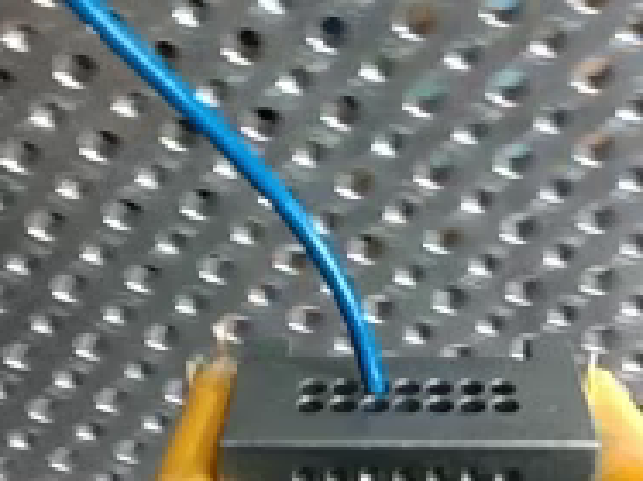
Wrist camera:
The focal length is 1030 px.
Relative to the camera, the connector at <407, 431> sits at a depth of 112 mm.
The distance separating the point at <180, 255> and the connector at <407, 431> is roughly 171 mm.
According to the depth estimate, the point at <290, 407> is 117 mm from the camera.
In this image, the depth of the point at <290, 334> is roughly 288 mm.
